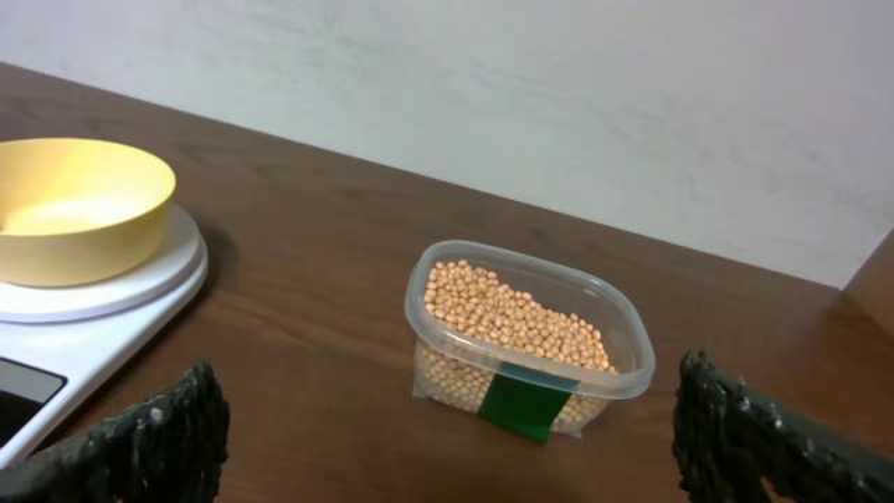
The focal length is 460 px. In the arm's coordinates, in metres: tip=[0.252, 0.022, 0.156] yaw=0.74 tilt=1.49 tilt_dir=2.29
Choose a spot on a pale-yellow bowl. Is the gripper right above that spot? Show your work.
Pale-yellow bowl: pixel (85, 187)
Spot straight below the gripper: below the image
Gap right in the image ≈ -0.232 m
Gap up in the image ≈ 0.222 m
Image right, in the arm's axes = (cos(yaw), sin(yaw)) = (cos(0.74), sin(0.74)) = (0.738, 0.674)
Image up, in the arm's axes = (-sin(yaw), cos(yaw)) = (-0.674, 0.738)
Move = gap right · image right + gap up · image up = -0.232 · (0.738, 0.674) + 0.222 · (-0.674, 0.738) = (-0.321, 0.007) m
New position = tip + move = (0.252, 0.022) + (-0.321, 0.007) = (-0.069, 0.029) m
Distance to move = √((-0.321)² + 0.007²) = 0.321 m
Lined up (within 0.02 m)? 0.321 ≥ 0.02, so no
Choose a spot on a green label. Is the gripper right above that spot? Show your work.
Green label: pixel (523, 404)
Spot straight below the gripper: below the image
Gap right in the image ≈ 0.079 m
Gap up in the image ≈ 0.131 m
Image right, in the arm's axes = (cos(yaw), sin(yaw)) = (cos(0.74), sin(0.74)) = (0.738, 0.674)
Image up, in the arm's axes = (-sin(yaw), cos(yaw)) = (-0.674, 0.738)
Move = gap right · image right + gap up · image up = 0.079 · (0.738, 0.674) + 0.131 · (-0.674, 0.738) = (-0.030, 0.150) m
New position = tip + move = (0.252, 0.022) + (-0.030, 0.150) = (0.222, 0.172) m
Distance to move = √((-0.030)² + 0.150²) = 0.153 m
Lined up (within 0.02 m)? 0.153 ≥ 0.02, so no
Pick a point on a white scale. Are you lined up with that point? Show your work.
White scale: pixel (76, 329)
Spot straight below the gripper: below the image
Gap right in the image ≈ -0.187 m
Gap up in the image ≈ 0.137 m
Image right, in the arm's axes = (cos(yaw), sin(yaw)) = (cos(0.74), sin(0.74)) = (0.738, 0.674)
Image up, in the arm's axes = (-sin(yaw), cos(yaw)) = (-0.674, 0.738)
Move = gap right · image right + gap up · image up = -0.187 · (0.738, 0.674) + 0.137 · (-0.674, 0.738) = (-0.230, -0.025) m
New position = tip + move = (0.252, 0.022) + (-0.230, -0.025) = (0.022, -0.003) m
Distance to move = √((-0.230)² + (-0.025)²) = 0.231 m
Lined up (within 0.02 m)? 0.231 ≥ 0.02, so no
